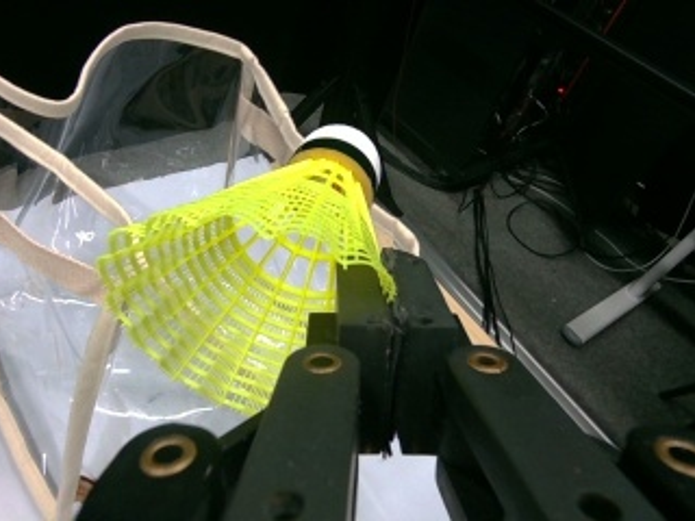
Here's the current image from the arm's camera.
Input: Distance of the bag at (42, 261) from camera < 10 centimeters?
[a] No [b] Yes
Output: [a]
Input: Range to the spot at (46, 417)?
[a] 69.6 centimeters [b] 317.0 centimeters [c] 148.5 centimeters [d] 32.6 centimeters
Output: [d]
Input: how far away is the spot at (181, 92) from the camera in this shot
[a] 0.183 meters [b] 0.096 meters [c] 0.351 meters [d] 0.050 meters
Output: [c]
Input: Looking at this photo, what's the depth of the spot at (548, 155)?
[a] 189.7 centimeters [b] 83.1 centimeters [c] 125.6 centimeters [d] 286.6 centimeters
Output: [a]
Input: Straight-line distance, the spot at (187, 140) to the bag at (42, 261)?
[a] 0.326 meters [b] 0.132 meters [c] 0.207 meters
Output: [c]
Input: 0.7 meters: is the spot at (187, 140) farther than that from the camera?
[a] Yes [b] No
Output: [b]
